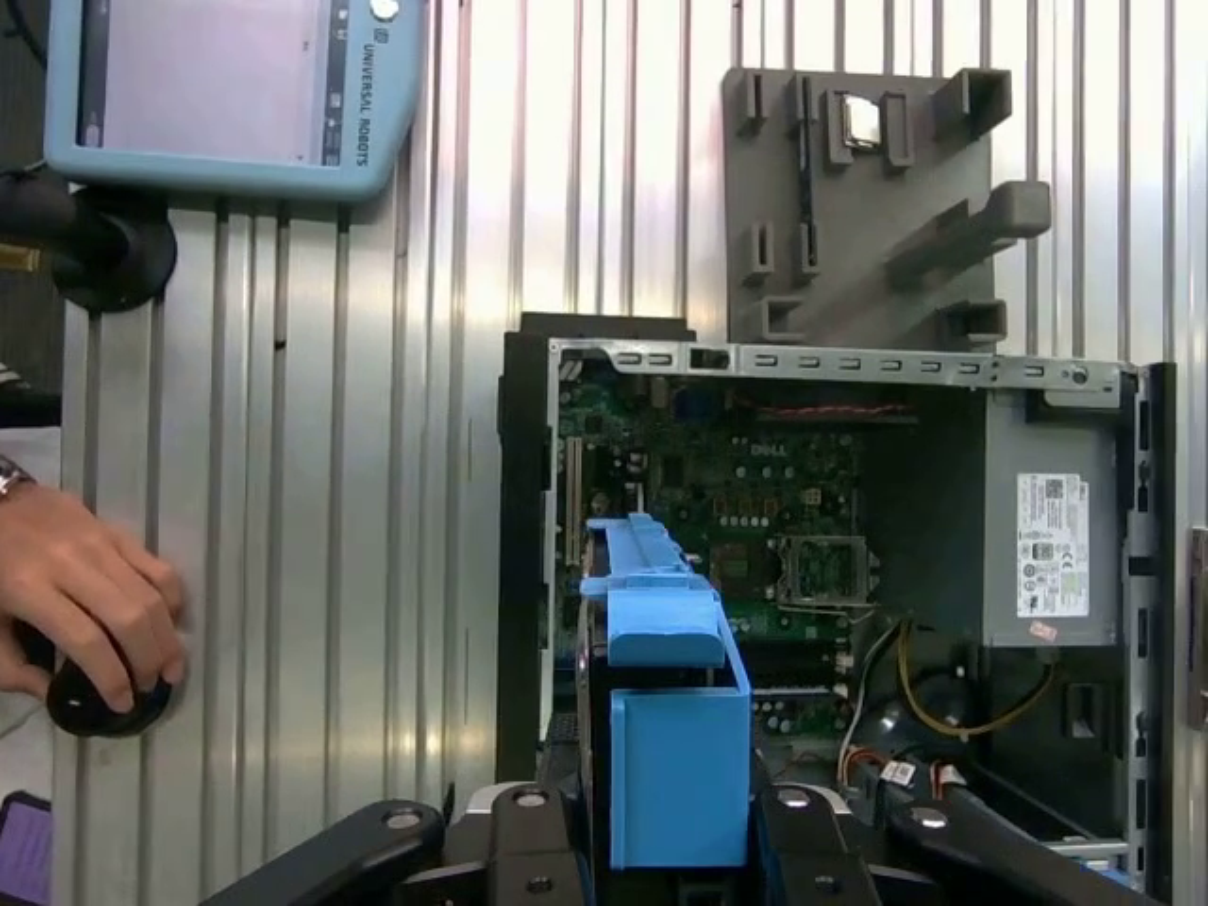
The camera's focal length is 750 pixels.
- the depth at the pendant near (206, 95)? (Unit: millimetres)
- 481 millimetres.
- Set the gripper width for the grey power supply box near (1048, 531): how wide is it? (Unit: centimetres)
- 15.0 centimetres.
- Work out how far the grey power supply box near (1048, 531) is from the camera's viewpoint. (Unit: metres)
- 0.403 metres.
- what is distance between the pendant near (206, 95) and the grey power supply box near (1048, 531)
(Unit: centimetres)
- 57.5 centimetres.
